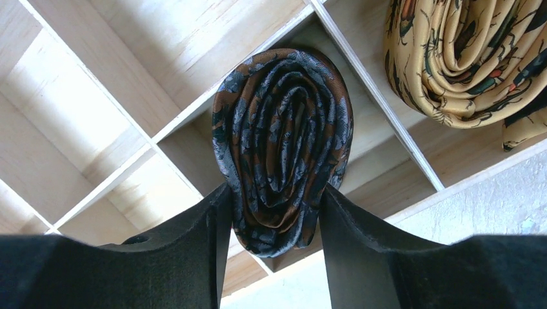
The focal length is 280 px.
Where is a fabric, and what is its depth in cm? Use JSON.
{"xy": [284, 115], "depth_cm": 12.7}
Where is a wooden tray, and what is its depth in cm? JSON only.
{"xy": [117, 65], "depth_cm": 16.2}
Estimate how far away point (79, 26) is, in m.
0.15
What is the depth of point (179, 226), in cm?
8.7
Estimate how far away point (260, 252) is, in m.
0.14
